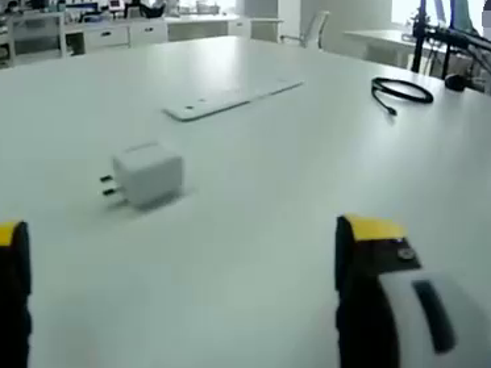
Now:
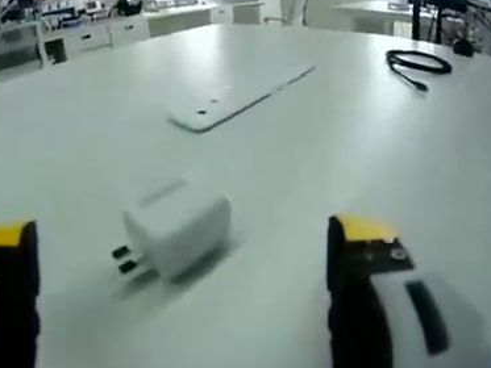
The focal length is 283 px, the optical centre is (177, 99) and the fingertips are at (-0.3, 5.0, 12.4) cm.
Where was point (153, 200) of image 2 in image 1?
[134, 152]
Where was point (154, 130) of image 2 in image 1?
[149, 117]
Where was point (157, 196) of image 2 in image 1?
[137, 150]
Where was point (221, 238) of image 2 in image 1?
[177, 187]
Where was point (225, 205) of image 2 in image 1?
[182, 162]
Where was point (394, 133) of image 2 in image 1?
[356, 148]
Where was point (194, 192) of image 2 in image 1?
[162, 150]
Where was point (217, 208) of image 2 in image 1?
[174, 163]
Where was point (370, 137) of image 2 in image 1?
[333, 149]
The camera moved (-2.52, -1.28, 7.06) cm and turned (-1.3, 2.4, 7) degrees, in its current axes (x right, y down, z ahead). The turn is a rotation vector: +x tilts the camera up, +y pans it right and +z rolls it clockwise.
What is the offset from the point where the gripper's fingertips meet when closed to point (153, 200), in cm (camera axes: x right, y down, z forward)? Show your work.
Same point in image 1: (134, 152)
Lens distortion: too large to triangulate
Depth: about 13.7 cm
Right of the camera: about -1.2 cm
Down from the camera: about 5.1 cm
Offset = (right, down, depth) - fingertips = (-1.2, 5.1, 13.7) - (-0.3, 5.0, 12.4) = (-0.9, 0.1, 1.3) cm
Between the fingers? maybe
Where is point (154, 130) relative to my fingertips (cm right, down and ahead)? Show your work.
Same point in image 1: (149, 117)
Lens distortion: small
With the camera's turn undone = (149, 117) rotated by (1.3, -2.4, -7) degrees = (139, 115)
Shift in x = 139 - 154 = -15 px
Pixels from centre = 139 - 177 = -38 px
Depth = (focal length * move right - pixels from centre * move ahead) / shift = (283 * (-2.52) - (-38) * 7.06) / (-15) = (-713.16 - (-268.28)) / (-15) = -444.88 / (-15) = 29.7 cm
Right of the camera = (x - centre x) * depth / focal length = (154 - 177) * 29.7 / 283 = -2.4 cm
Down from the camera = (y - centre y) * depth / focal length = (130 - 99) * 29.7 / 283 = 3.3 cm
Offset = (right, down, depth) - fingertips = (-2.4, 3.3, 29.7) - (-0.3, 5.0, 12.4) = (-2.1, -1.7, 17.3) cm
Between the fingers? no
